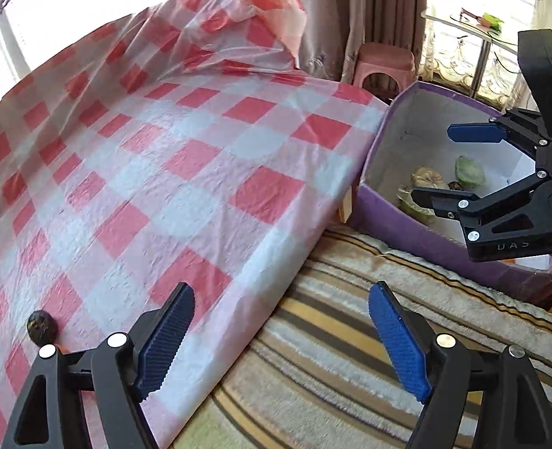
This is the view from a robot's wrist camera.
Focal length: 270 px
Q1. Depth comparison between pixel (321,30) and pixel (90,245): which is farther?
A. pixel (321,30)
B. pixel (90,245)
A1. A

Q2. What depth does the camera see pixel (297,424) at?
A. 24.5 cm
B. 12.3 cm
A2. B

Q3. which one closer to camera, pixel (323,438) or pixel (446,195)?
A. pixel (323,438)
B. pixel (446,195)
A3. A

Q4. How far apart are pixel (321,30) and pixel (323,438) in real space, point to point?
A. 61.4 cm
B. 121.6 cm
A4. B

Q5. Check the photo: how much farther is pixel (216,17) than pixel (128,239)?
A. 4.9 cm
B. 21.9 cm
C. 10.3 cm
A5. C

